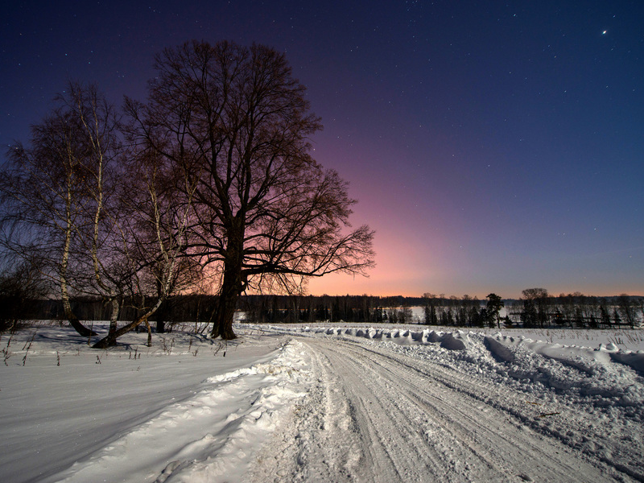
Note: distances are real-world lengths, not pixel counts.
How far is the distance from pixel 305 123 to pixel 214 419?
1161 cm

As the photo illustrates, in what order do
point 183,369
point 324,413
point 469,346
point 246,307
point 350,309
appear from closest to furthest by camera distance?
point 324,413
point 183,369
point 469,346
point 246,307
point 350,309

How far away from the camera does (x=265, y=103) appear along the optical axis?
12166 mm

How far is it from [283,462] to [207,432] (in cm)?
93

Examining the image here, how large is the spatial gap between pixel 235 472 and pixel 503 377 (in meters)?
6.13

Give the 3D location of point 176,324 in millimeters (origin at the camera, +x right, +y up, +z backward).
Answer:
(-10632, -6121, -19966)

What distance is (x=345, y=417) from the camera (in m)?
3.74

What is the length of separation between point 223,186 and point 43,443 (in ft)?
35.5

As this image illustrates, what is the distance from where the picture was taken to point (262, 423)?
3290 millimetres

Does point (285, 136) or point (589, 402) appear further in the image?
point (285, 136)

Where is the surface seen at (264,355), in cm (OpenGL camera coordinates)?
(-168, -337, -794)

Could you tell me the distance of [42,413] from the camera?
3043 millimetres

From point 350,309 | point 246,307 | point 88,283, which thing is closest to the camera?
point 88,283

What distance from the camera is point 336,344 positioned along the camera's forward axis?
12.9 metres

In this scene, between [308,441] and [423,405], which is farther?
[423,405]

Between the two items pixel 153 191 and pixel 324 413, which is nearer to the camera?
pixel 324 413

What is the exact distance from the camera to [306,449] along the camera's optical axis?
9.35 feet

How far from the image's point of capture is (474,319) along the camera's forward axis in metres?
59.3

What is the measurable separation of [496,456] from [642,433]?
2173 millimetres

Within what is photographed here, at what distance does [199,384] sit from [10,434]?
2.25m

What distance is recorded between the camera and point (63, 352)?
7.01m

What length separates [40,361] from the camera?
5972 mm

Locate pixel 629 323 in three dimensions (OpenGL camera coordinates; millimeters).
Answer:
(77523, -20539, -64177)
